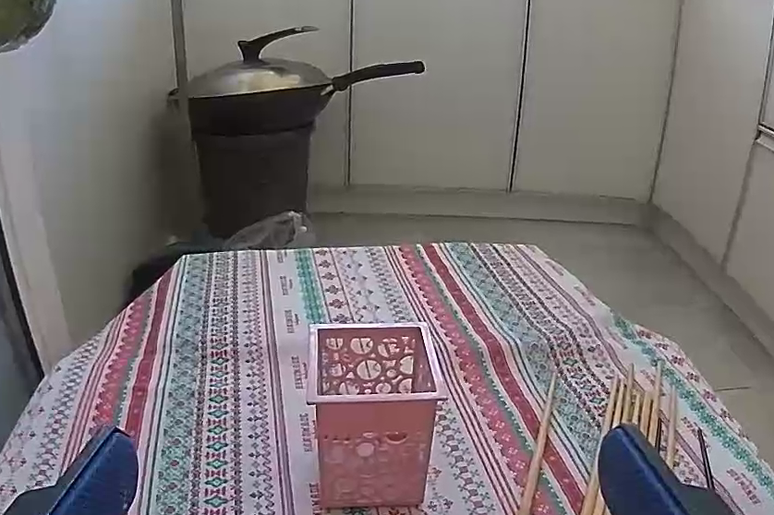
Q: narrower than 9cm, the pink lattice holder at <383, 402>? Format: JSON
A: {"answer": true}
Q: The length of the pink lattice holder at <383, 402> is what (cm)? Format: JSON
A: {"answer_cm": 12.2}
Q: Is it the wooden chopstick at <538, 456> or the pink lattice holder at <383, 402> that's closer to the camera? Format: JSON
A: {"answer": "pink lattice holder"}
